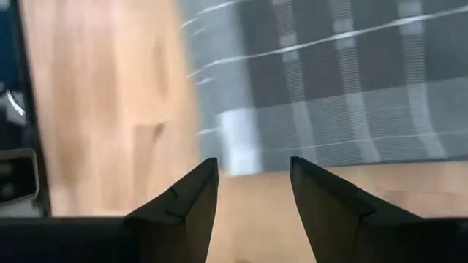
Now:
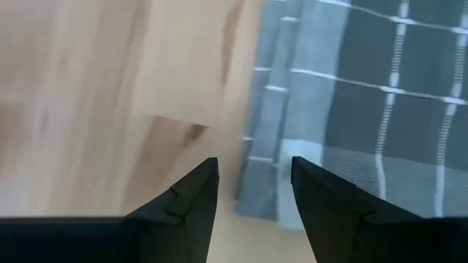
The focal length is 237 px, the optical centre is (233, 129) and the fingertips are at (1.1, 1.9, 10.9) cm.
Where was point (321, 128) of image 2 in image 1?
[246, 97]
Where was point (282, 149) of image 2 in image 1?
[220, 120]
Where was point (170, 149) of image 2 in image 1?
[146, 146]
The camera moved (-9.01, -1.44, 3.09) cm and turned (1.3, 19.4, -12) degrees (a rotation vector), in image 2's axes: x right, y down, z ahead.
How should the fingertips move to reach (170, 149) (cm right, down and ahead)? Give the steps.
Same point in image 1: (146, 146)
Lens distortion: small
With the camera's turn undone = (146, 146) rotated by (-1.3, -19.4, 12) degrees = (35, 124)
Shift in x = 35 − 170 = -135 px
Pixels from centre = 35 − 233 = -198 px
Depth = (focal length × move right − pixels from centre × move ahead) ÷ shift = (237 × (-9.01) − (-198) × 3.09) ÷ (-135) = (-2135.37 − (-611.82)) ÷ (-135) = -1523.55 ÷ (-135) = 11.3 cm
Right of the camera = (x − centre x) × depth ÷ focal length = (170 − 233) × 11.3 ÷ 237 = -3.0 cm
Down from the camera = (y − centre y) × depth ÷ focal length = (149 − 129) × 11.3 ÷ 237 = 1.0 cm
Offset = (right, down, depth) − fingertips = (-3.0, 1.0, 11.3) − (1.1, 1.9, 10.9) = (-4.1, -0.9, 0.4) cm
Would the fingertips close on that exact spot? maybe
